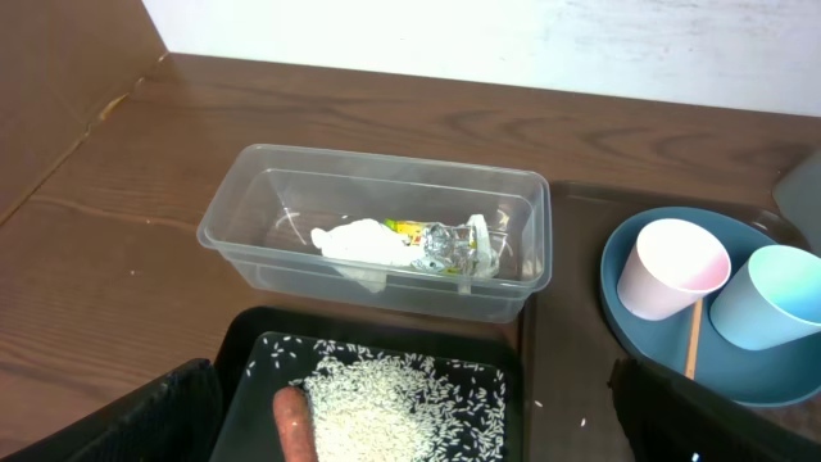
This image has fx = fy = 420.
the pink cup @ (676,268) horizontal side vs hand: Right
distance from fingertips to the brown serving tray @ (571,348): 35 cm
